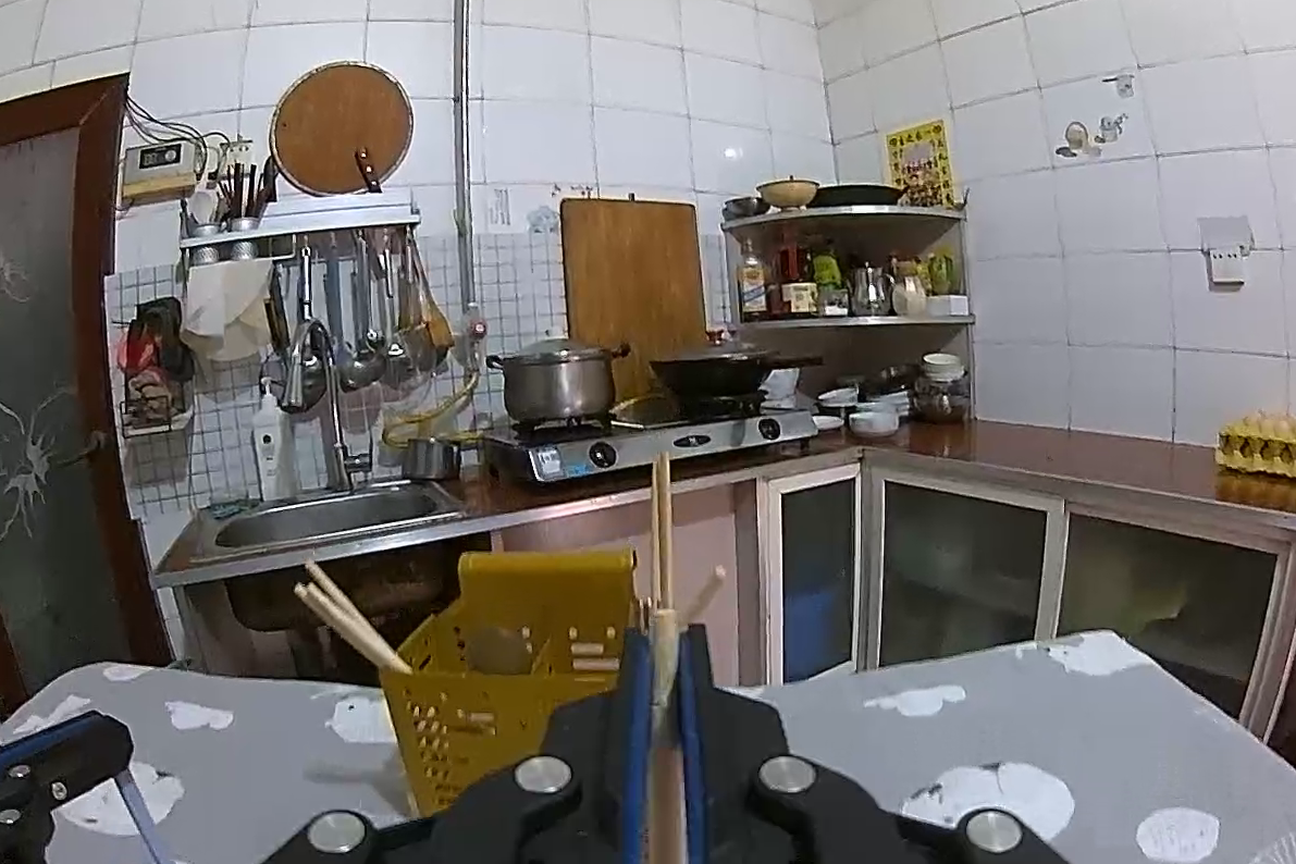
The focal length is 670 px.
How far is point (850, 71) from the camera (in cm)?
202.0
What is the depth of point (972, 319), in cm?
182.6
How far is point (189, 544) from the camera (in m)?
1.032
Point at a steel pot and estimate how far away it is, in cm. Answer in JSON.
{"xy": [557, 381], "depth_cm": 137.2}
